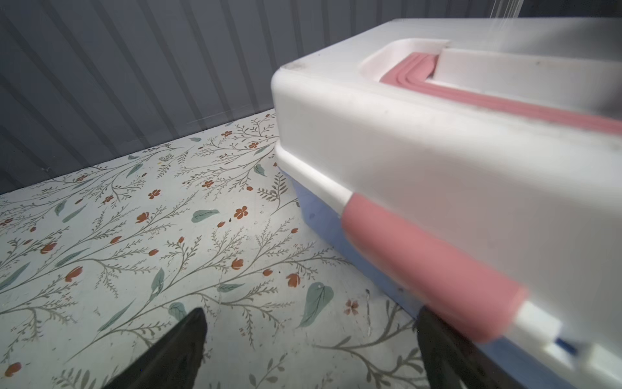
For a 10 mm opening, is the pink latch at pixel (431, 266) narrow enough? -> No
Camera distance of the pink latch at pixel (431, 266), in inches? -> 3.2
